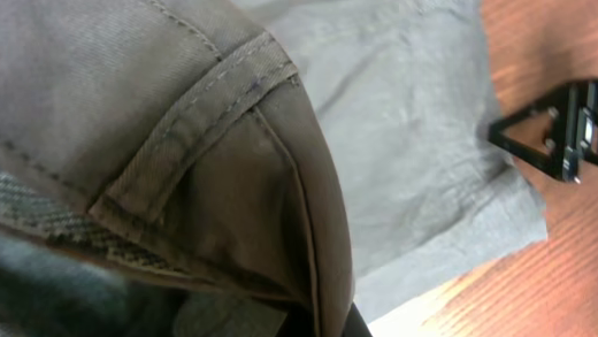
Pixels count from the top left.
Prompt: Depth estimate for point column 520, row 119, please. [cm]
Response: roughly 27.6 centimetres

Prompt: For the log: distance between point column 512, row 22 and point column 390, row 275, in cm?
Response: roughly 26.1 centimetres

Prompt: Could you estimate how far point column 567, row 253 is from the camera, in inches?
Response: roughly 14.4 inches

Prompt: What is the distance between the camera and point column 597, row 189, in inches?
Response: roughly 14.3 inches

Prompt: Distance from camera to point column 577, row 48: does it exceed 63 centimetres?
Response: no

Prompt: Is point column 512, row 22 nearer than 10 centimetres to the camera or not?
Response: no

